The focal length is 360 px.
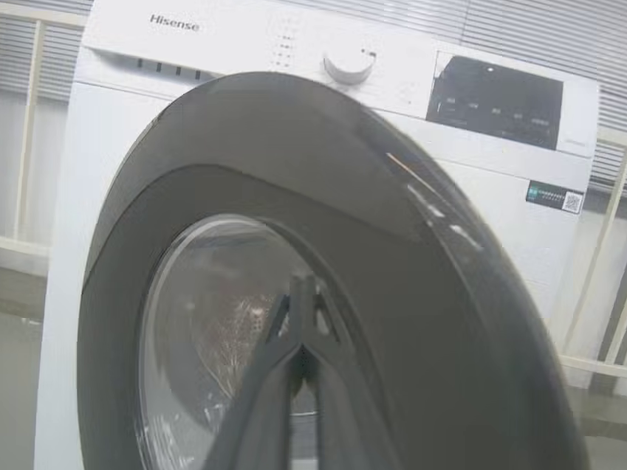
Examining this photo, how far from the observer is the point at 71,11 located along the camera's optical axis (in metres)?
1.014

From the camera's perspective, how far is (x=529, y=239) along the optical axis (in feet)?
1.330

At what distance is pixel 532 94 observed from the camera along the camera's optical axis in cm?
40.1

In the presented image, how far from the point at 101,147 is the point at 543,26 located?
46.24 inches

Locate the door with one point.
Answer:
(432, 296)

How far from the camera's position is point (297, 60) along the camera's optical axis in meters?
0.384

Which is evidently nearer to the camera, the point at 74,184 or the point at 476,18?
the point at 74,184

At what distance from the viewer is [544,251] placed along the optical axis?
0.407 metres

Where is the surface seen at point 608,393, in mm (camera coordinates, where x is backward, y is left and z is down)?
(-1414, -1162, 627)

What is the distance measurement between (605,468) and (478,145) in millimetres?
1193

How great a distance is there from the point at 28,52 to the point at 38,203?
0.472 m

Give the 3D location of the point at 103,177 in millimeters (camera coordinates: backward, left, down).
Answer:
(-391, 229, -62)

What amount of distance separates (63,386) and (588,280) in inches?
59.75

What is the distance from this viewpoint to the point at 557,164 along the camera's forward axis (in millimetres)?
399

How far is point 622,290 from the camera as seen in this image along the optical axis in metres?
1.273

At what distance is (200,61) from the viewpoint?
383mm

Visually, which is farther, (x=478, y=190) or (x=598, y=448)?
(x=598, y=448)

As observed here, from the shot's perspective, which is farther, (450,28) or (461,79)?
(450,28)
